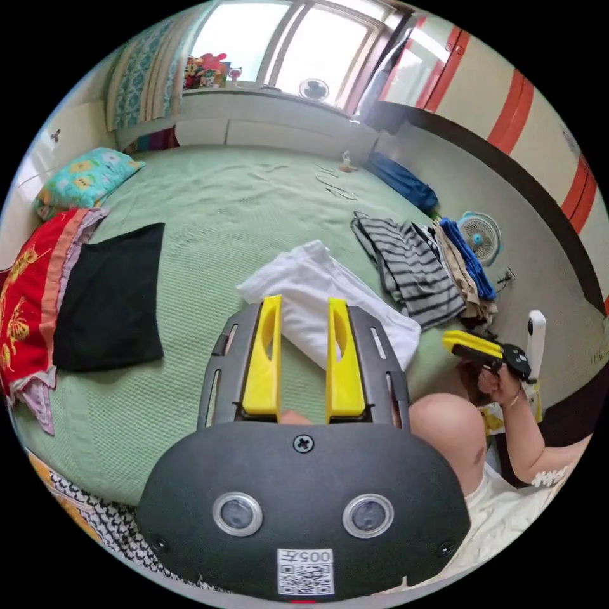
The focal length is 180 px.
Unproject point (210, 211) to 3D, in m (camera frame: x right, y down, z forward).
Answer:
(-0.267, -0.274, 0.421)

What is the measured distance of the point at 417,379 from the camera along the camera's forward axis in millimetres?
335

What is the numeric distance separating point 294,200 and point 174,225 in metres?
0.406

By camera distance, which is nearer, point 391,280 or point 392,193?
point 391,280

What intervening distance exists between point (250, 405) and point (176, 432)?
0.252 meters

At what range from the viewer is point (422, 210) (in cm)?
115.2

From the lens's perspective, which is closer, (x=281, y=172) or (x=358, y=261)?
(x=358, y=261)

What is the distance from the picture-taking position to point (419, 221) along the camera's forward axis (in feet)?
2.945

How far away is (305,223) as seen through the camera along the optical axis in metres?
0.500

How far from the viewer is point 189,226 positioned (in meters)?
0.372

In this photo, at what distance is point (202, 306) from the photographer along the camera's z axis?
0.281 m

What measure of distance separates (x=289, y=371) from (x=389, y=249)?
43.0cm

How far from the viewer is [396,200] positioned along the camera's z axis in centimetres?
102.3

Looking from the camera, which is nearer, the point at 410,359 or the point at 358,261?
the point at 410,359

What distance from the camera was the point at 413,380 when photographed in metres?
0.331

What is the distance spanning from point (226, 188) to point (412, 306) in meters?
0.706

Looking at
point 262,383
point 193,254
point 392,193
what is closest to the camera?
point 262,383

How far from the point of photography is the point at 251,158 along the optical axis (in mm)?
814

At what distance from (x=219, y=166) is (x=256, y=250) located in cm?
68.8

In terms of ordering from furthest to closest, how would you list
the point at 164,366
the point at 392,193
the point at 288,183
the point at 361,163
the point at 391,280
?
the point at 361,163 → the point at 392,193 → the point at 288,183 → the point at 391,280 → the point at 164,366

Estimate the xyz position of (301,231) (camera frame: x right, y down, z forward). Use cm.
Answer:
(-1.2, -21.3, 47.1)

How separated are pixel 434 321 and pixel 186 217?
736mm

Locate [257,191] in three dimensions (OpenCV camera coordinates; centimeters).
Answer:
(-16.8, -41.3, 54.3)
